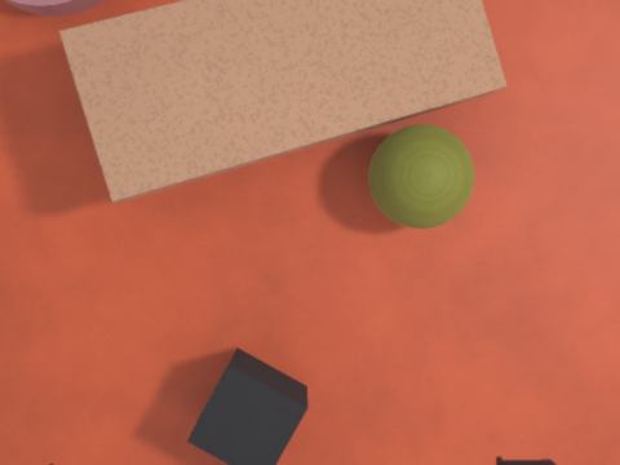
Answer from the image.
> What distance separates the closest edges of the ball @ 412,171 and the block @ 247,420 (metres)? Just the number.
0.109
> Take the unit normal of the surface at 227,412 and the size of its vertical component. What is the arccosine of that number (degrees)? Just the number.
0
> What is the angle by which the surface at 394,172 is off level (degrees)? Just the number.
38
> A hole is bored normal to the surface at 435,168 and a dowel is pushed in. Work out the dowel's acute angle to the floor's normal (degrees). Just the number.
10
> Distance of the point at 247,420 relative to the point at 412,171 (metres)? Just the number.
0.157
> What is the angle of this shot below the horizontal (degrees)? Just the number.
87
